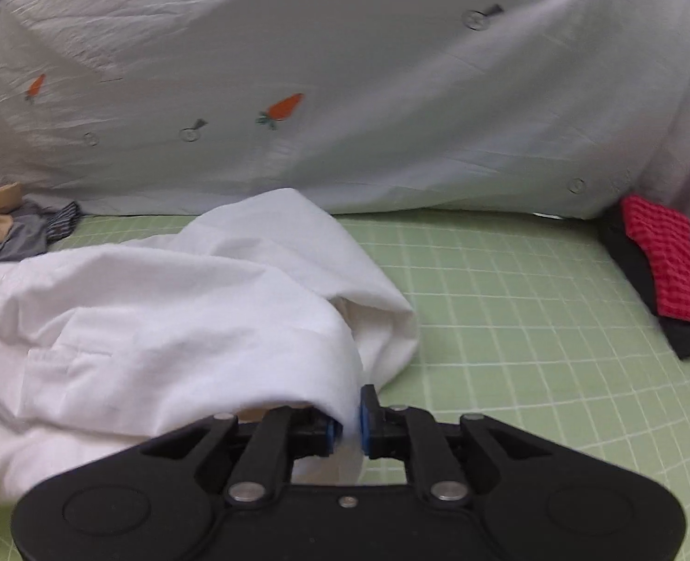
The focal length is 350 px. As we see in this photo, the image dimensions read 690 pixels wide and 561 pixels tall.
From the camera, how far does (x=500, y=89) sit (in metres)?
0.34

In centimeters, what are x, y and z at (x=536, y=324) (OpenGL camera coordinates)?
(19.3, -4.1, -30.7)

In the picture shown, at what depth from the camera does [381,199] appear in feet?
1.50

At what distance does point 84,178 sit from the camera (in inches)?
18.68

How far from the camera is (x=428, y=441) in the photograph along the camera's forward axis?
73mm

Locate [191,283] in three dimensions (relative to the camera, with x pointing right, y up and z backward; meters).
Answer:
(-0.077, -0.001, -0.161)

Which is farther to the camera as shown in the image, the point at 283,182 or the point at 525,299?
the point at 283,182

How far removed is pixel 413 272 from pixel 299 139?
22.7 cm

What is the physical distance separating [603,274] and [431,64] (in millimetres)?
353

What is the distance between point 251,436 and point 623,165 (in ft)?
1.90

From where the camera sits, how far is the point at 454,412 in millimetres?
235

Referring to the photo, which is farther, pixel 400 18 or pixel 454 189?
pixel 454 189

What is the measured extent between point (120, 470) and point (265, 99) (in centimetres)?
44.1

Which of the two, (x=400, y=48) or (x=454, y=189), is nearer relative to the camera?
(x=400, y=48)

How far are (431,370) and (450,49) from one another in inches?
13.72

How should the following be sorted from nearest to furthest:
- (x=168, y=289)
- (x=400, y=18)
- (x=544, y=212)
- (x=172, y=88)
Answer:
(x=168, y=289) → (x=400, y=18) → (x=172, y=88) → (x=544, y=212)

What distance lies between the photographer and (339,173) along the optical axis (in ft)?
1.47

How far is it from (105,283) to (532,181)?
0.50 m

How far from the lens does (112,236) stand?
1.498 feet

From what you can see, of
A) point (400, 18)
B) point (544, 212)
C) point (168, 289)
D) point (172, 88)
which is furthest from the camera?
point (544, 212)

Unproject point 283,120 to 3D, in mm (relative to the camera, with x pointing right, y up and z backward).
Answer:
(-80, 209, -412)

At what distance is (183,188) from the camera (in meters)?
0.49

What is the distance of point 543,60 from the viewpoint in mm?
296
